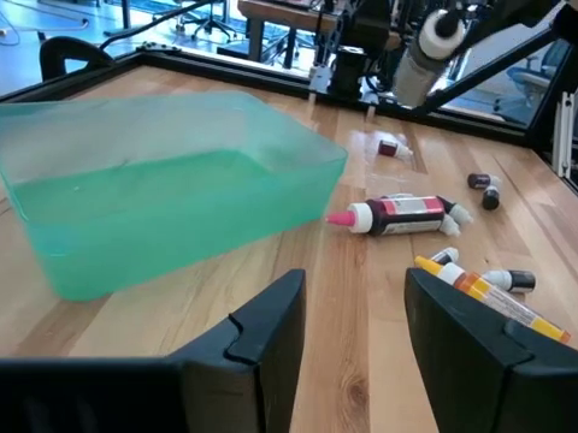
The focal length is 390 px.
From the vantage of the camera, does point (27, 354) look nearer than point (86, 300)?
Yes

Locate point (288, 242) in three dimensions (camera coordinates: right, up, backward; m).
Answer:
(0.000, -0.023, -0.350)

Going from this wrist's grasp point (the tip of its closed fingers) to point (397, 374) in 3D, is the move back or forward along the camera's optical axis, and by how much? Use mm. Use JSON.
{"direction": "forward", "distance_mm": 138}

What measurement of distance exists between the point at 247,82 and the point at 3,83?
8.885ft

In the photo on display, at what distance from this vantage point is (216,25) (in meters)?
3.728

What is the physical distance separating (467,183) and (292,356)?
500 mm

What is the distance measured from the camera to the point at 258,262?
32.1cm

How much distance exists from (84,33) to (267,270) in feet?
13.395

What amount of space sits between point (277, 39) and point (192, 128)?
2.739 metres

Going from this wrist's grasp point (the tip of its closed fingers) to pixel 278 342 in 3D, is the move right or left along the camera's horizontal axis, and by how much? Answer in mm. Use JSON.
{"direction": "left", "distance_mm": 21}

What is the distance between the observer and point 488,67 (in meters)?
0.618

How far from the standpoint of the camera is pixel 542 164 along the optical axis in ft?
2.079

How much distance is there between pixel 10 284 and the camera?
10.65 inches

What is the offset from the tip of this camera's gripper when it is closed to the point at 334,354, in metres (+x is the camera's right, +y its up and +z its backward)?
(0.010, -0.071, -0.146)

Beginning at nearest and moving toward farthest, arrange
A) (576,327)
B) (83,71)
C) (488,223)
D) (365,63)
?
(576,327) < (488,223) < (83,71) < (365,63)

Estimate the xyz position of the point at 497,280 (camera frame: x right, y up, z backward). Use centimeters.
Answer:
(18.1, -5.6, -32.2)

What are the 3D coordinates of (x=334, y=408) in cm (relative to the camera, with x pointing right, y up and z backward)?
(2.6, -11.1, -22.2)

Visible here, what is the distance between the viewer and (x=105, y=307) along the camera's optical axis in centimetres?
26.5

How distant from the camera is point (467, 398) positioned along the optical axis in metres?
0.066

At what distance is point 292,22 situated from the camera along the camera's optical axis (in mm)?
1661

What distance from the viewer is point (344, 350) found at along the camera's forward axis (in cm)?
25.7

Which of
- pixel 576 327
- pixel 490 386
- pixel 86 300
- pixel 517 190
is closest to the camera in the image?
pixel 490 386

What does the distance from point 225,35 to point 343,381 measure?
3821 millimetres

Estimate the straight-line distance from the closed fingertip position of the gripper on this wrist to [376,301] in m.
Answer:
0.203

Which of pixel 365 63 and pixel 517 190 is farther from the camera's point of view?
pixel 365 63

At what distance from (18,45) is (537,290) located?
4.181m

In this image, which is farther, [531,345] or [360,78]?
[360,78]
